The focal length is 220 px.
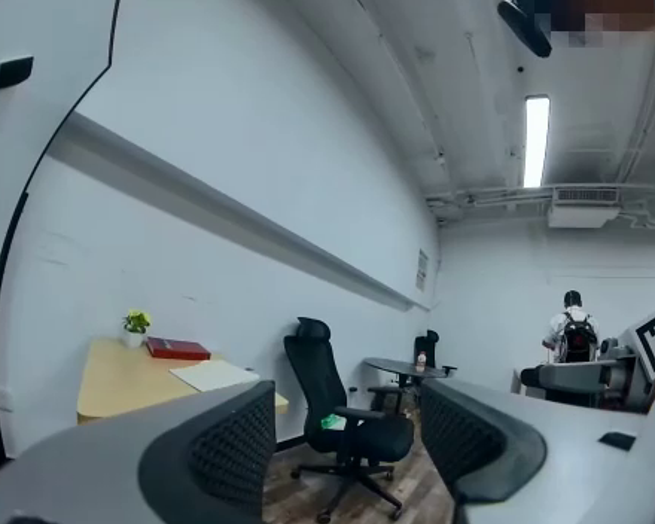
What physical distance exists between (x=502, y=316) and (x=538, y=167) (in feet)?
6.77

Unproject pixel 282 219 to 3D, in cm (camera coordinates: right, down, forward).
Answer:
(-25.5, -23.7, 125.2)

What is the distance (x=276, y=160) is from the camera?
1.22m

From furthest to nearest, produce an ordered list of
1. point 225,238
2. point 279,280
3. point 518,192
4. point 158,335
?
point 518,192 > point 279,280 > point 225,238 > point 158,335

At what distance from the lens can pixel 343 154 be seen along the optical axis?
1667 millimetres

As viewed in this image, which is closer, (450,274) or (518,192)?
(518,192)

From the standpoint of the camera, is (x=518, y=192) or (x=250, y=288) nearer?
(x=250, y=288)

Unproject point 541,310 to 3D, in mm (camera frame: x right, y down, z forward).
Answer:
(2920, 656, 2244)

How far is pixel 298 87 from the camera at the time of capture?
1.31m

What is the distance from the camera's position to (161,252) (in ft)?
3.05

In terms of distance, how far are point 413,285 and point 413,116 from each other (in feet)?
6.42

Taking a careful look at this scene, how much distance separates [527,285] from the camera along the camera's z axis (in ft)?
8.12

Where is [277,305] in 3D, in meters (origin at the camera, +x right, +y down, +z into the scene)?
(-0.318, 0.276, 1.404)

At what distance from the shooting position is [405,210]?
8.367 feet

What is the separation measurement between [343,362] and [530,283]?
2.89 meters

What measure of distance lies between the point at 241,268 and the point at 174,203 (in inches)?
18.95

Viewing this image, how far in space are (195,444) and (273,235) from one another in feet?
4.57

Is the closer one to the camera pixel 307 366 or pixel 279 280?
pixel 307 366

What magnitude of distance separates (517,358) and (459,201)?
2.39 m

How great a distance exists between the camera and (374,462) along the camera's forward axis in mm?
970

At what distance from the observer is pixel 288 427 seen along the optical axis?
138.8 cm

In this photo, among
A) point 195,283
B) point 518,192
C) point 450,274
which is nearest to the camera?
point 195,283

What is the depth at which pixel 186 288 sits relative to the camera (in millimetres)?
1013
